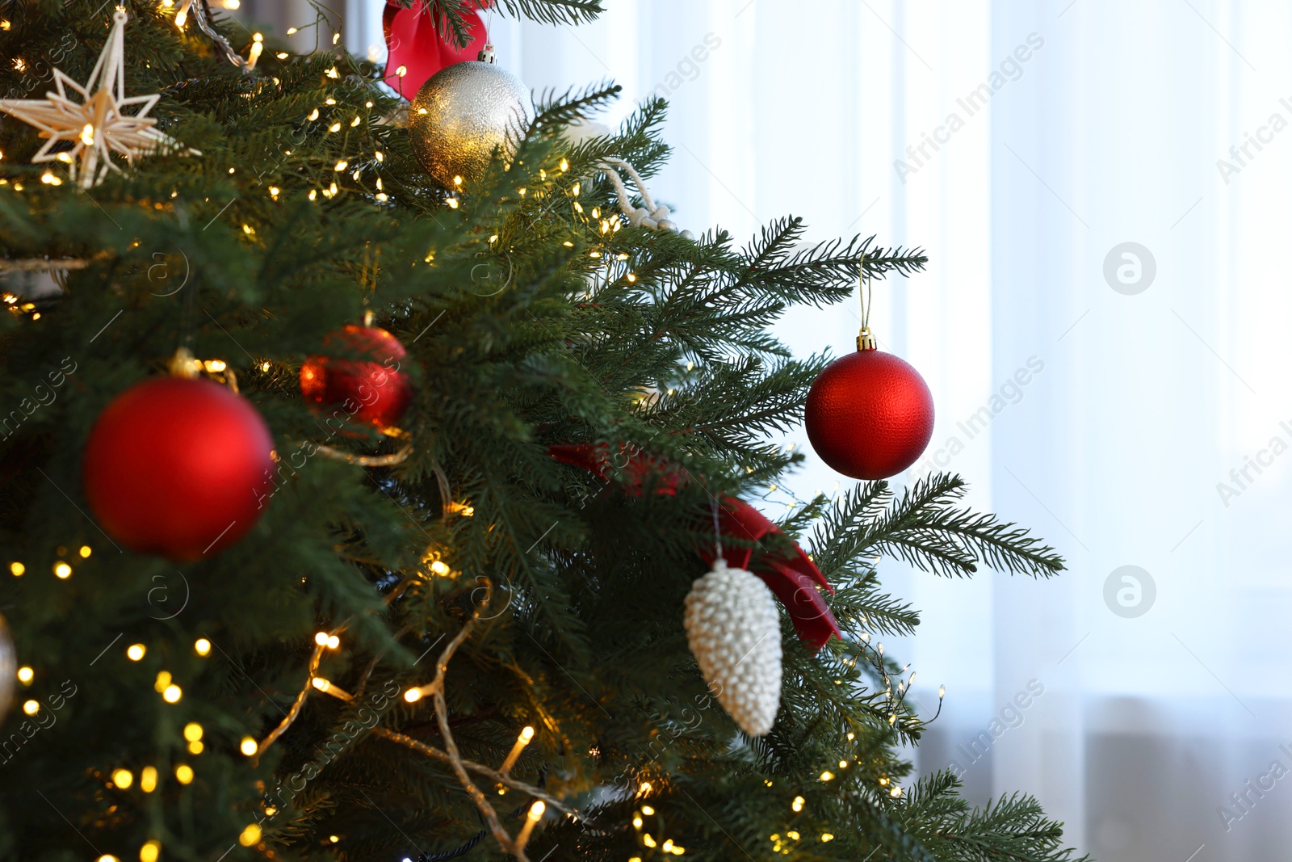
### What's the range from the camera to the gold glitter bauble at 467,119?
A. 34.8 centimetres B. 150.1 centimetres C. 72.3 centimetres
C

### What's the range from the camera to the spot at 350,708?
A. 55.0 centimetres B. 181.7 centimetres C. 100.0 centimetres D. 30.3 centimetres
A

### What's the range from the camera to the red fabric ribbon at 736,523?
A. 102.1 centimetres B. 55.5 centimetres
B

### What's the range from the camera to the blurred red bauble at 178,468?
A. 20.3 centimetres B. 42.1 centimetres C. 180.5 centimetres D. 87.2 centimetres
B

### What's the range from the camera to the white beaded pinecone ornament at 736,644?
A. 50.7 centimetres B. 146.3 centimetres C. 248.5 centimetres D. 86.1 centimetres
A

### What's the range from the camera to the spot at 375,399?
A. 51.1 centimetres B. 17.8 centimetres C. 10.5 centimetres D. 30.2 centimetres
A

